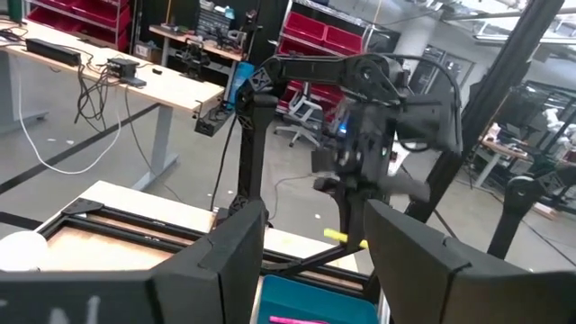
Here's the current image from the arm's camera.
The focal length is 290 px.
Measured point to point, the surface at (103, 171) and the surface at (104, 68) are 0.84m apart.
Measured point to point, the surface at (542, 94) and the surface at (40, 130) are 6.27m apart.
Measured point to point, the surface at (320, 239) and the surface at (202, 108) are 1.40m apart.
Looking through the camera, the surface at (320, 239) is about 2.44m away.
The surface at (202, 108) appears at a camera distance of 1.92m.
The z-distance from the camera to the surface at (40, 130) is 2.40m.
The distance from the camera to the surface at (103, 171) is 2.21m.
